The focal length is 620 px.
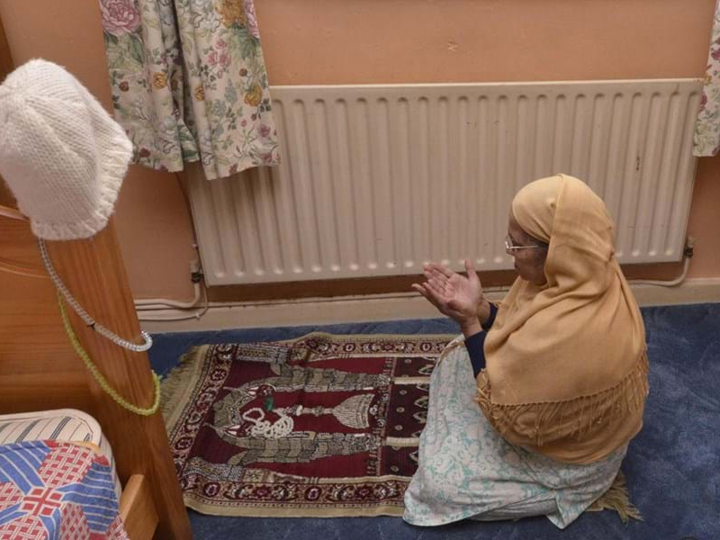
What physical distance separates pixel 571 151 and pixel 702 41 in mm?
465

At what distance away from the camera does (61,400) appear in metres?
1.02

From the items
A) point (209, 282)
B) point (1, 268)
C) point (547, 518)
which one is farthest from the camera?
point (209, 282)

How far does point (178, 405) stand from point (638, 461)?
1.19 meters

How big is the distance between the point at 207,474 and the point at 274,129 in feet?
2.96

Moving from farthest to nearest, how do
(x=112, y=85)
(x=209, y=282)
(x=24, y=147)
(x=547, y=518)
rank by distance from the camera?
(x=209, y=282), (x=112, y=85), (x=547, y=518), (x=24, y=147)

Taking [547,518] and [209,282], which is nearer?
[547,518]

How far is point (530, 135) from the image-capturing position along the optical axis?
70.2 inches

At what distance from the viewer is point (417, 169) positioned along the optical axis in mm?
1820

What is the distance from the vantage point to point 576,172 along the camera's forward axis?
1834 millimetres

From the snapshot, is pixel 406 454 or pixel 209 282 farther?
pixel 209 282

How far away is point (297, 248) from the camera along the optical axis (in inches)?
75.7

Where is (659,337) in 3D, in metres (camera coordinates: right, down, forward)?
(0.94, 0.21, 1.94)

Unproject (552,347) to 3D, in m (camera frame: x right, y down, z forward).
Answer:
(0.37, 0.15, 1.18)

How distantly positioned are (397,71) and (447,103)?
17 cm

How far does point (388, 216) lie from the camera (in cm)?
188

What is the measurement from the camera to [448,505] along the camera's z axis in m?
1.32

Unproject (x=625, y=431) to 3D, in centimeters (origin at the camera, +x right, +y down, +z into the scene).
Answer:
(56, 34, 129)

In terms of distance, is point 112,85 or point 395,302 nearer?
point 112,85

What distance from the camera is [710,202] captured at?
1.97m

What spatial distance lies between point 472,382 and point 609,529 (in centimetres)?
44

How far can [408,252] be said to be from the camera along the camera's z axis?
1942 mm

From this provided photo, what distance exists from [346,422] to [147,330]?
0.86 metres
